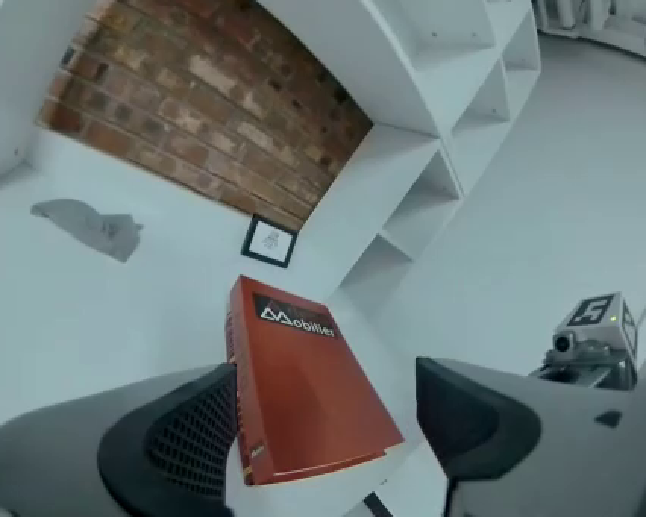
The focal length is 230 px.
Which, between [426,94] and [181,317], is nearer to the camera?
[181,317]

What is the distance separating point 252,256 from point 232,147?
290 mm

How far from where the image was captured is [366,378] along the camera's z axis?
0.295m

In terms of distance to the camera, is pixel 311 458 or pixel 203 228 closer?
pixel 311 458

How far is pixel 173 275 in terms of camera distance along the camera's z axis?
1.128ft

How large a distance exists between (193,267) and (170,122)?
345 millimetres

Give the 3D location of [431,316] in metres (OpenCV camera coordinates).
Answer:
(0.412, 0.222, 0.815)

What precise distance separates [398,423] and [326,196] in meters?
0.583

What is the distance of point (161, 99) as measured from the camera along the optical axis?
37.8cm

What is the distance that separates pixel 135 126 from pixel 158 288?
1.273 feet

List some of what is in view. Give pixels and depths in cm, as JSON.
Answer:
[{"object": "brick wall", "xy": [217, 79], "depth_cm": 41.4}]

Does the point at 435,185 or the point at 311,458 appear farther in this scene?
the point at 435,185

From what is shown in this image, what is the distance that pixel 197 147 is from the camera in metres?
0.482

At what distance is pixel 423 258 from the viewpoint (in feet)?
2.795

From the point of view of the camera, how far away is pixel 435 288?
0.824 meters

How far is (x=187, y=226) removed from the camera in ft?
1.596

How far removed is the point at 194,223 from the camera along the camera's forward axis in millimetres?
497

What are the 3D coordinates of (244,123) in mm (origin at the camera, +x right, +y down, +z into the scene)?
(-197, -338, 506)
